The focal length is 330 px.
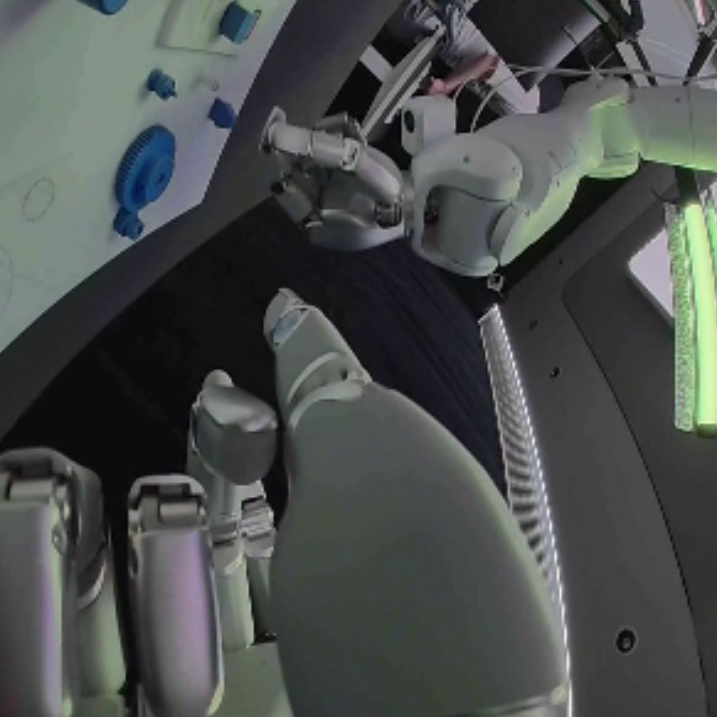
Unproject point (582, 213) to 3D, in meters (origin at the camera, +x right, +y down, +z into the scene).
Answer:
(1.906, -1.058, 2.488)

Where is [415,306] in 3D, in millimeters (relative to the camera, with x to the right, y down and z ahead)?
(332, -246, 1963)

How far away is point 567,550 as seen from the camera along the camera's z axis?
1.33m

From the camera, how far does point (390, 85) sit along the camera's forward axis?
1.37 meters

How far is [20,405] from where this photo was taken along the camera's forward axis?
21.1cm

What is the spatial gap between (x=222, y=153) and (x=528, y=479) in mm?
1933

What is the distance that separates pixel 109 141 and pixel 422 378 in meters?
1.55

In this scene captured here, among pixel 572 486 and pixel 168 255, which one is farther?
pixel 572 486

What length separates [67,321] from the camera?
246 millimetres

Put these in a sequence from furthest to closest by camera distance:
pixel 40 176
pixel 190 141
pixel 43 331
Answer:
pixel 190 141 > pixel 43 331 > pixel 40 176

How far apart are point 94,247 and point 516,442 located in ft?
7.17

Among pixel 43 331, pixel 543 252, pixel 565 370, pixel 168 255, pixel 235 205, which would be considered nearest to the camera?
pixel 43 331

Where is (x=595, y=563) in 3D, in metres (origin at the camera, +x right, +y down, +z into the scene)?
(1.115, 0.668, 1.198)

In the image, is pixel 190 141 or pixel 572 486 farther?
pixel 572 486

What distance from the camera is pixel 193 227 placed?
17.62 inches

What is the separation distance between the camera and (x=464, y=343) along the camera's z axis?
237.5 centimetres

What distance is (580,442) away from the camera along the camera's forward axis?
1.62 metres

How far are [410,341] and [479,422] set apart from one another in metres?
0.66

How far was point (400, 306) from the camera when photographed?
1810 mm

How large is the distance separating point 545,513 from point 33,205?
77.78 inches

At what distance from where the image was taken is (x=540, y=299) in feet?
8.24

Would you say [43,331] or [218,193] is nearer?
[43,331]

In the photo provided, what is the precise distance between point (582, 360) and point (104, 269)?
232.8 cm
